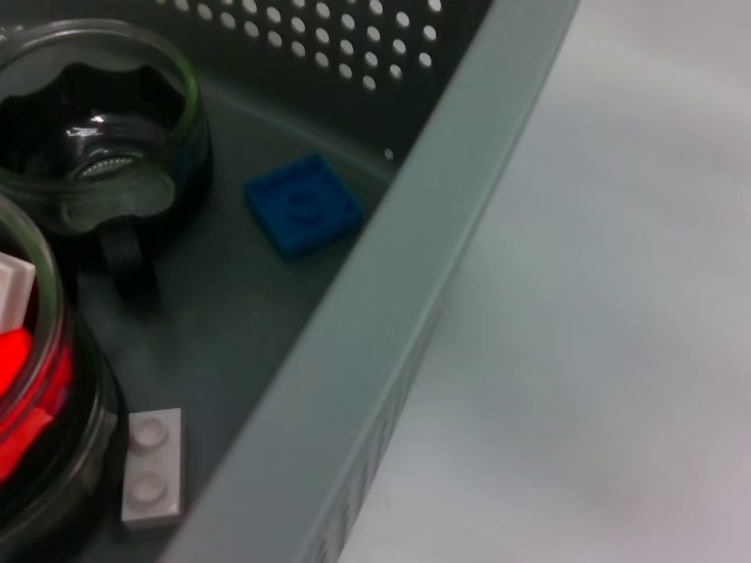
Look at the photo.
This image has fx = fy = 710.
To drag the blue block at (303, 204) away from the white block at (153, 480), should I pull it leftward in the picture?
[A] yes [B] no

[B]

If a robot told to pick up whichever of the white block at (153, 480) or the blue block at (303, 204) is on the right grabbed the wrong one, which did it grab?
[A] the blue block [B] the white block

[B]

